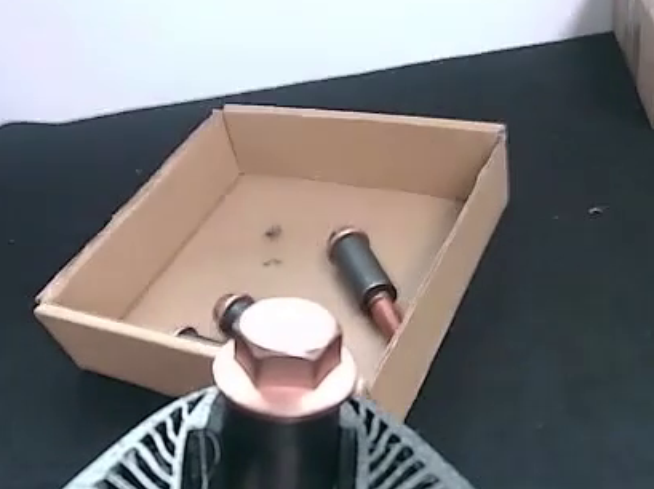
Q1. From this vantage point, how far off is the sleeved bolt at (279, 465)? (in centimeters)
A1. 11.2

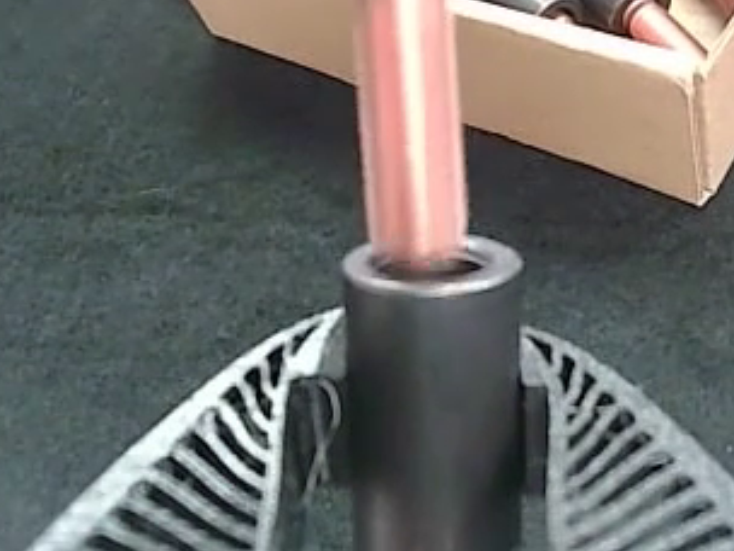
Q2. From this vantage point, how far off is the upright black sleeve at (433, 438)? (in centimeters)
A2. 11.3

